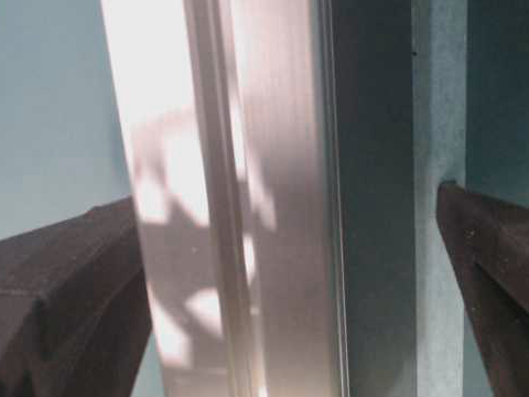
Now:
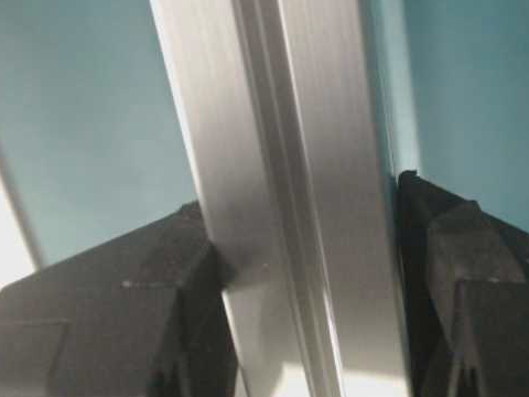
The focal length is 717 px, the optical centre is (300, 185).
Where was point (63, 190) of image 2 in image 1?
out of view
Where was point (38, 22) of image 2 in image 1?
out of view
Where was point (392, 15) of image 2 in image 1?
[436, 309]
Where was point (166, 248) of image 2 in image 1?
on the gripper
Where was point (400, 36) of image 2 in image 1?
[446, 355]
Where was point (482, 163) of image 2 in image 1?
out of view
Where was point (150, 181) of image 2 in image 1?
out of view
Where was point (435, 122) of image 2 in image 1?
out of view
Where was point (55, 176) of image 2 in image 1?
out of view
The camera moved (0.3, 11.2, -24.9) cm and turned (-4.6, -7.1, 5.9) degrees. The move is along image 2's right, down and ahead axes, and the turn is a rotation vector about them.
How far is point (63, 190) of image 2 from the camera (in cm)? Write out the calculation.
Match in image 1: out of view, so can't triangulate
Depth ≈ 51.1 cm
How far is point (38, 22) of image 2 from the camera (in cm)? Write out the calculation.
Match in image 1: out of view, so can't triangulate
Depth ≈ 45.6 cm
